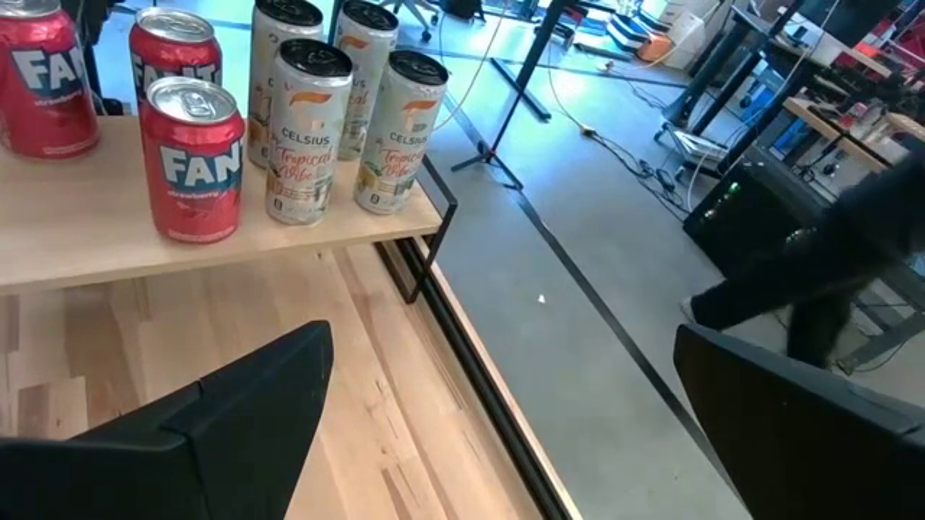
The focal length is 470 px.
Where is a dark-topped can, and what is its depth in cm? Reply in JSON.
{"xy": [415, 77], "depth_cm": 39.2}
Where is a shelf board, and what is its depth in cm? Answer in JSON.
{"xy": [81, 239], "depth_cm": 35.3}
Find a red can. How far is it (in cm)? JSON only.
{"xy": [175, 49], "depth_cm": 36.1}
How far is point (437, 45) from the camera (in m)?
3.381
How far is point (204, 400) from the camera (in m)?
0.067
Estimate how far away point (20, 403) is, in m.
0.392
